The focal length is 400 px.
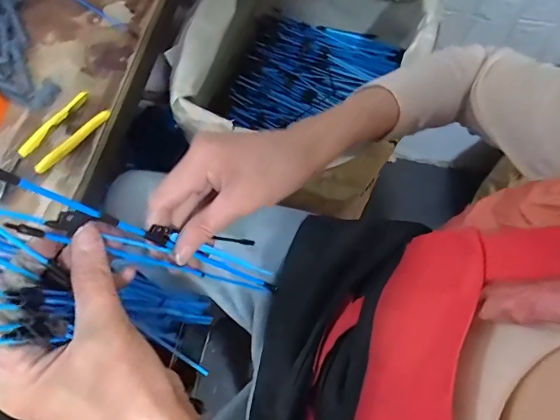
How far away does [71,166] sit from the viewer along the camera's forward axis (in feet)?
1.512

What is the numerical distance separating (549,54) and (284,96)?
51.8 cm

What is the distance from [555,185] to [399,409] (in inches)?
6.35

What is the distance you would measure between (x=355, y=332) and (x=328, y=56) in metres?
0.484

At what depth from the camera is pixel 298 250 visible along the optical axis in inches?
19.33

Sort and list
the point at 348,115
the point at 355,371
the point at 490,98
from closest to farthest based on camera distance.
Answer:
the point at 348,115 < the point at 490,98 < the point at 355,371

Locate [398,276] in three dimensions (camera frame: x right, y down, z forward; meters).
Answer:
(0.088, 0.050, 0.304)

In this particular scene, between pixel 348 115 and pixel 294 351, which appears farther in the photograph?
pixel 294 351

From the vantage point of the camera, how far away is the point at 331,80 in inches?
27.35

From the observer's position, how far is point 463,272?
0.248m

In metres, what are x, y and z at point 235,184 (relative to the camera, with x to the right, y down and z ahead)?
(-0.031, -0.018, 0.279)

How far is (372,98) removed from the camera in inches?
13.04

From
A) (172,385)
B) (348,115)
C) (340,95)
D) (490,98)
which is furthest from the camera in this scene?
(340,95)

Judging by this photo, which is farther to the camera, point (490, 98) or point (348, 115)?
point (490, 98)

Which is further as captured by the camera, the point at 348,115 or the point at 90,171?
the point at 90,171

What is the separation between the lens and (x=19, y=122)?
48.6cm

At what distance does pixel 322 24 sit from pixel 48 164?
545 millimetres

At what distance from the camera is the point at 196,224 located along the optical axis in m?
0.281

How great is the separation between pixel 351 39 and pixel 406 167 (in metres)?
0.545

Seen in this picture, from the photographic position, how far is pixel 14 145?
0.478 meters

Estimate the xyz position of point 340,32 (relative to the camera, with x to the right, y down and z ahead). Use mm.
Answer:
(117, -344, 760)

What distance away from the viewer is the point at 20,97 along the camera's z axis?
0.493 metres

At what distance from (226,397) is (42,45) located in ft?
3.079
